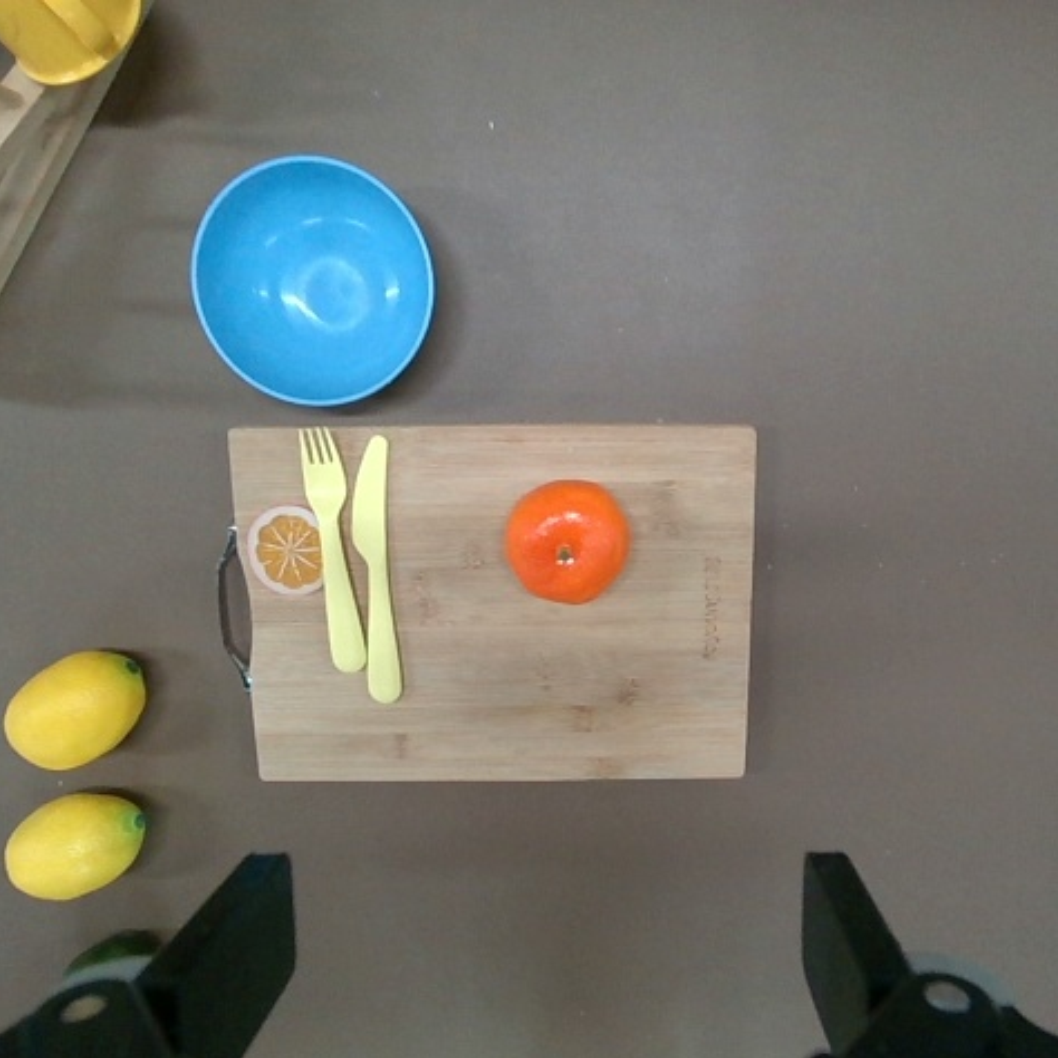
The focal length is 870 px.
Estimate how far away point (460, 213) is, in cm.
52.4
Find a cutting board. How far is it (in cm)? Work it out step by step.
Pixel: (614, 686)
Endpoints: (250, 602), (748, 605)
Span in the image = √((748 - 250)² + (605 - 602)²) = 498 px
Physical span ≈ 32.0 cm
Depth = focal length · physical span / span in the image = 870 · 32.0 / 498 = 55.9 cm
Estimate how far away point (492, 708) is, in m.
0.572
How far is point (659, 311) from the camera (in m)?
0.538
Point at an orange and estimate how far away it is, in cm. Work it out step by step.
Pixel: (565, 536)
Endpoints: (507, 542), (628, 542)
Span in the image = 628 - 507 = 121 px
Physical span ≈ 7.0 cm
Depth = focal length · physical span / span in the image = 870 · 7.0 / 121 = 50.3 cm
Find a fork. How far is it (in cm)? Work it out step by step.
Pixel: (322, 467)
Endpoints: (318, 429), (349, 671)
Span in the image = √((349 - 318)² + (671 - 429)²) = 244 px
Physical span ≈ 15.5 cm
Depth = focal length · physical span / span in the image = 870 · 15.5 / 244 = 55.3 cm
